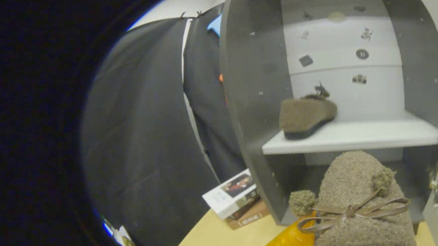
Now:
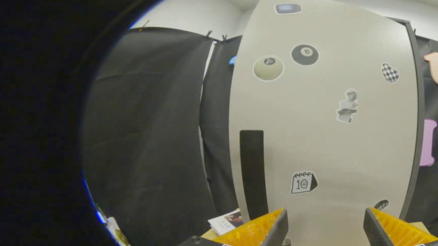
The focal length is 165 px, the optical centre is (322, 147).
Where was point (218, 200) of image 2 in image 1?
[221, 171]
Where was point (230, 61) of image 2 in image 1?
[209, 27]
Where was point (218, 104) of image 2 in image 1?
[202, 68]
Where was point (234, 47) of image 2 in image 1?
[210, 17]
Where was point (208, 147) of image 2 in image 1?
[199, 115]
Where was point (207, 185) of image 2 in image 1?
[206, 158]
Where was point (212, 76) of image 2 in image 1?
[192, 47]
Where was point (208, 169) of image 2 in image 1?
[203, 140]
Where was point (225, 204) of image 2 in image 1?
[230, 175]
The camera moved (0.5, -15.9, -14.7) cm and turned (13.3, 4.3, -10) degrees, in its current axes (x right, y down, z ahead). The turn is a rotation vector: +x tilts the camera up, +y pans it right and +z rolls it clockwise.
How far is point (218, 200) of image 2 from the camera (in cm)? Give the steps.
Match in image 1: (221, 171)
Lens distortion: too large to triangulate
Depth by eye ≈ 87.0 cm
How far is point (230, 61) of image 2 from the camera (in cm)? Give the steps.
Match in image 1: (209, 27)
Lens distortion: too large to triangulate
Depth by eye ≈ 77.1 cm
